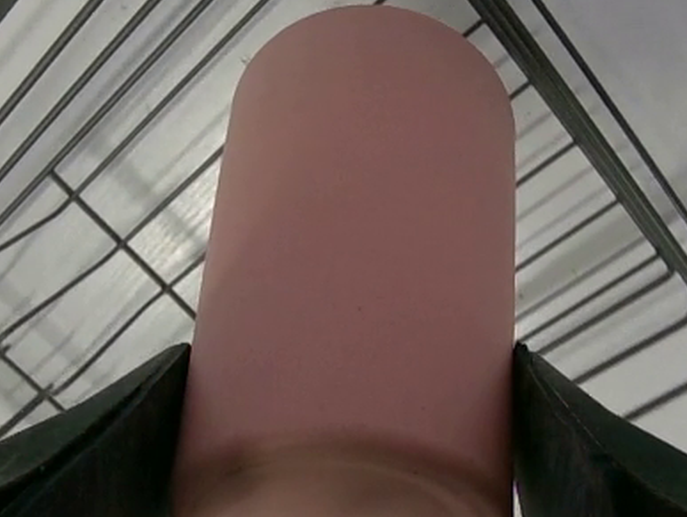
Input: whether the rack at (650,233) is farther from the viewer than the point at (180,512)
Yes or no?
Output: yes
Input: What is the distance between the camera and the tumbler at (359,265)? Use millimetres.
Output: 123
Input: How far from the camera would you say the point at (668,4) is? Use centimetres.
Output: 27
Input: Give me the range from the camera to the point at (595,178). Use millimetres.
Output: 299
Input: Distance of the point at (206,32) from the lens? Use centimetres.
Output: 31
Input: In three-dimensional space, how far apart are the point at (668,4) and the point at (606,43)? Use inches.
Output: 1
